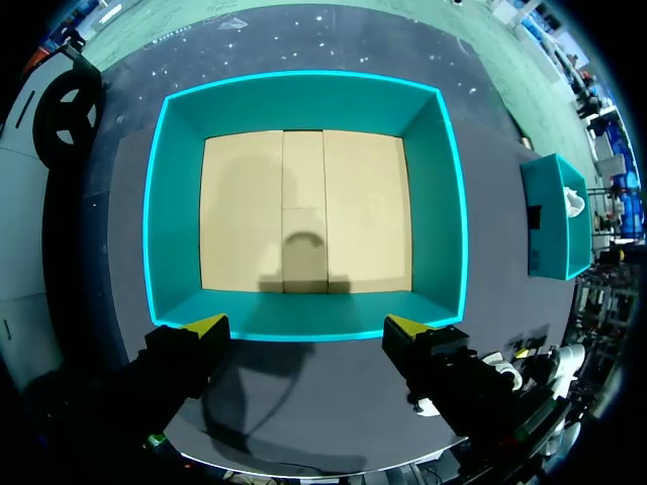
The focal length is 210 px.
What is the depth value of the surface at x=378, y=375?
~13.3 inches.
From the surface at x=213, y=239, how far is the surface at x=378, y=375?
~15.1 inches.
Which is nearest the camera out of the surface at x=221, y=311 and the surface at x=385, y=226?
The surface at x=221, y=311.
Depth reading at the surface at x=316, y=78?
~7.9 inches.
